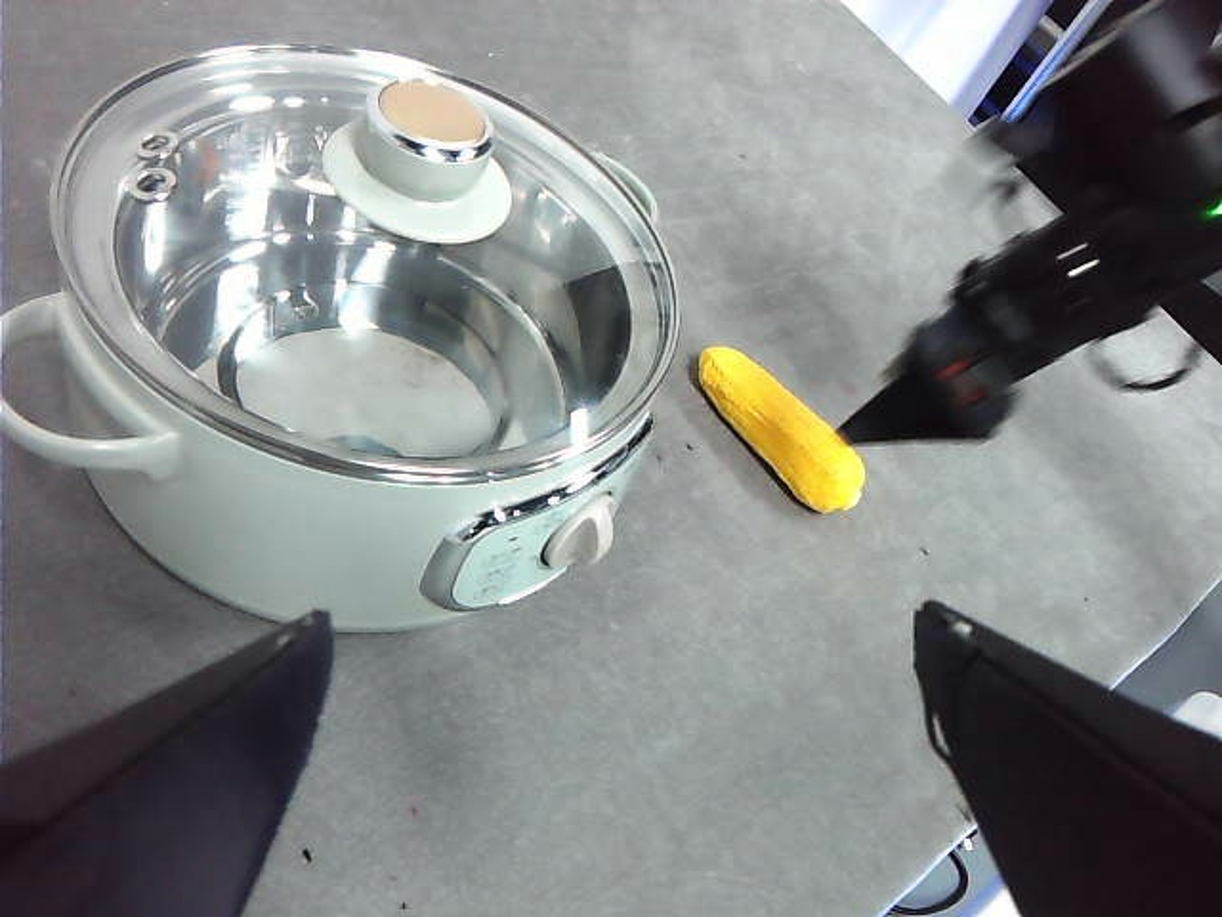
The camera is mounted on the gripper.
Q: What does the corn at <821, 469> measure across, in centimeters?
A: 4.1 cm.
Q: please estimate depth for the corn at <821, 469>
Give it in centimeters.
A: 51.6 cm.
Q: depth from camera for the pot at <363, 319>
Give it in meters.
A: 0.472 m.
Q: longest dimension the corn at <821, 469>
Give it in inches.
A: 5.4 in.
